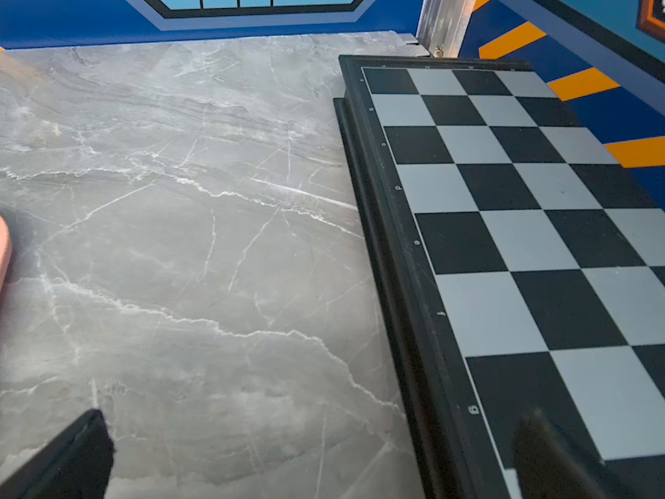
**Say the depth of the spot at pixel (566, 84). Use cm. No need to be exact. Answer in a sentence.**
The z-distance from the camera to the spot at pixel (566, 84) is 34 centimetres.

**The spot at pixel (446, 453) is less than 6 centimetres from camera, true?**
No

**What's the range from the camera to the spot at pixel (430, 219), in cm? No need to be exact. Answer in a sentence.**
Looking through the camera, the spot at pixel (430, 219) is about 21 centimetres away.

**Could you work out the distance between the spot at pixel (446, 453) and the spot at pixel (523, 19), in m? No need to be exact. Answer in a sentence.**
A string stretched from the spot at pixel (446, 453) to the spot at pixel (523, 19) would measure 0.37 metres.

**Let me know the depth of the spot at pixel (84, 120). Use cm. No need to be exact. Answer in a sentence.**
Seen from the camera, the spot at pixel (84, 120) lies at a depth of 28 centimetres.

